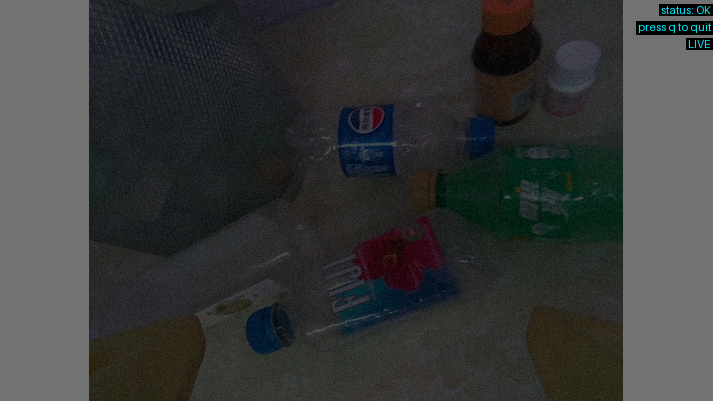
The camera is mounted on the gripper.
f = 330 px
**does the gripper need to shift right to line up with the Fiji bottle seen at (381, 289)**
Yes.

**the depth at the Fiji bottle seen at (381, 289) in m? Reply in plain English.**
About 0.191 meters.

